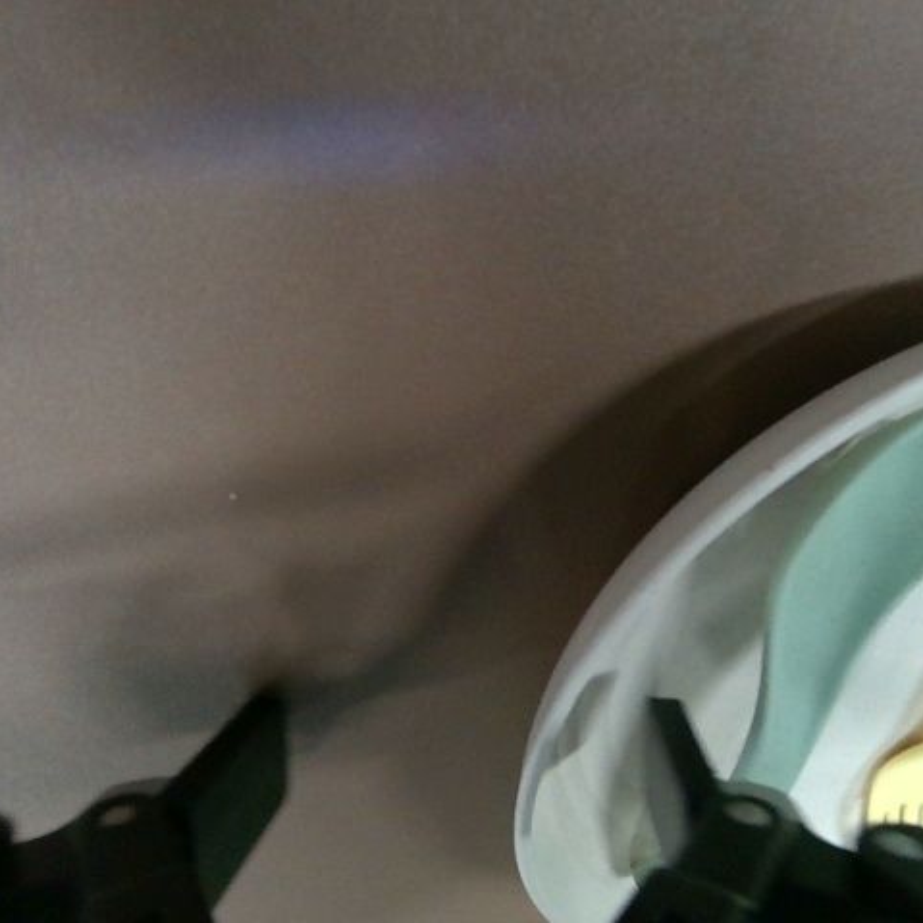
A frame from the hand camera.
Q1. If a printed copy of the photo were rotated by 180 degrees twice, where would the plate at pixel [671, 629] be, right or left?
A1. right

Q2. Could the gripper sweep through the whole left half of the photo and hit the part of the plate at pixel [671, 629]?
A2. no

